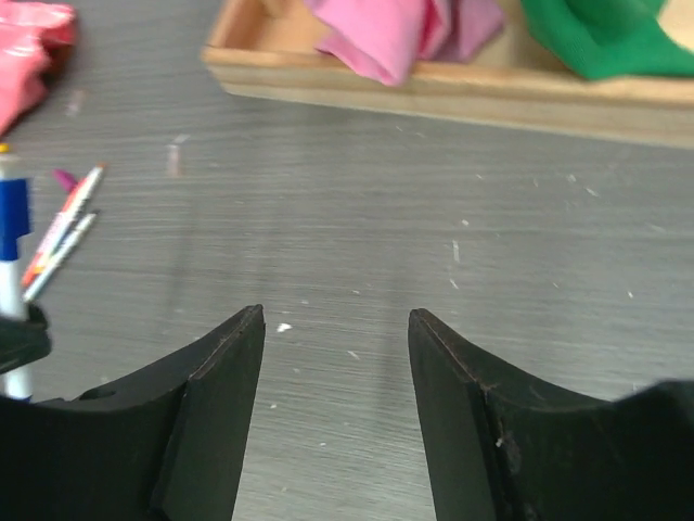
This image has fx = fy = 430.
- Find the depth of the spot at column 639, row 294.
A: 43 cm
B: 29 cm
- B
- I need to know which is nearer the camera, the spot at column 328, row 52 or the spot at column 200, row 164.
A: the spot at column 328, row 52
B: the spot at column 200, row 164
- A
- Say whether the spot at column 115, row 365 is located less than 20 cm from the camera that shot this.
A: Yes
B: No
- B
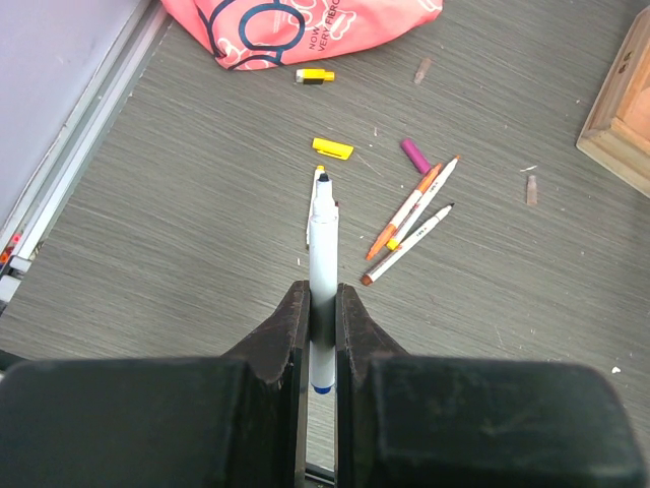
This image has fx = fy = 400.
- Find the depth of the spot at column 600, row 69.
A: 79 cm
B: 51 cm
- B
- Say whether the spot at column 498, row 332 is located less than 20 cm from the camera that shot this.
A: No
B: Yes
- A
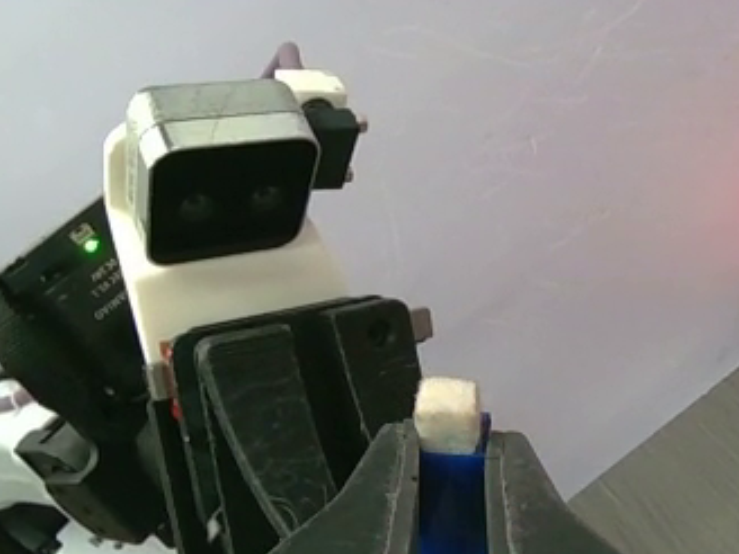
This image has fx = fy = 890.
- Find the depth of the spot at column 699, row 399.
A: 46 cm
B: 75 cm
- B
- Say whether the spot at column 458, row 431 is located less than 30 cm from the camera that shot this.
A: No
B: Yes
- B
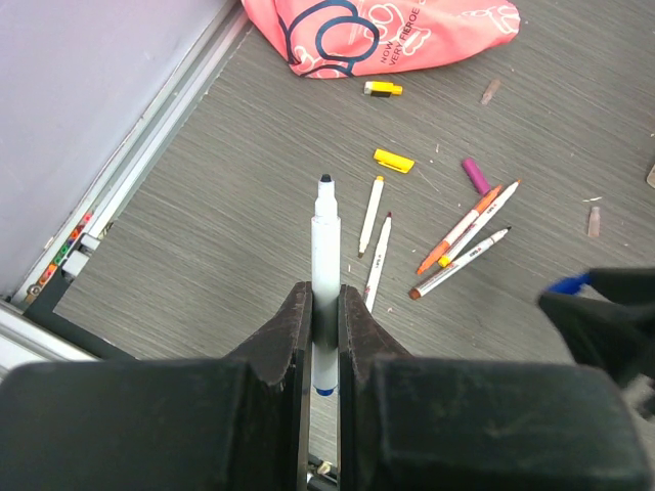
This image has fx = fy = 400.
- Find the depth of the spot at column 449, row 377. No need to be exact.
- 3 cm
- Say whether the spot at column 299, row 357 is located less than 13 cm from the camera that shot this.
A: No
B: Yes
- B
